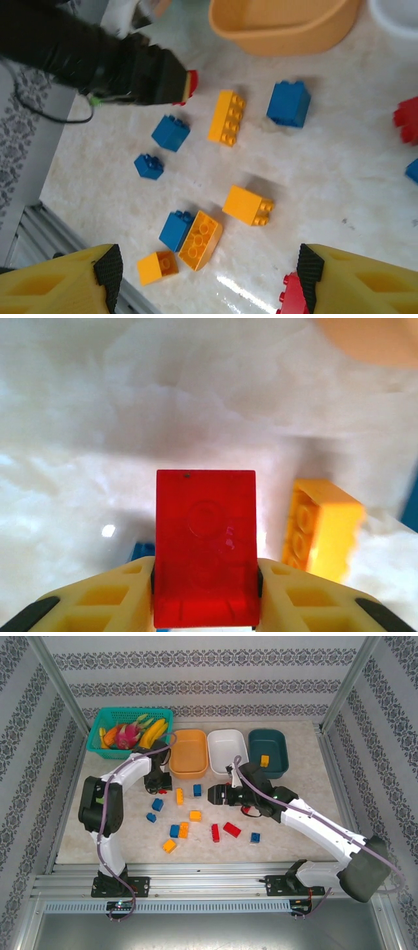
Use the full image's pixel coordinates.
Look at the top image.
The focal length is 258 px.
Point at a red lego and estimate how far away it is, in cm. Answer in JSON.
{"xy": [408, 118], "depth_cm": 20.3}
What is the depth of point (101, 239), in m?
0.44
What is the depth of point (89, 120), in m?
0.55
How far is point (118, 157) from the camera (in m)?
0.46
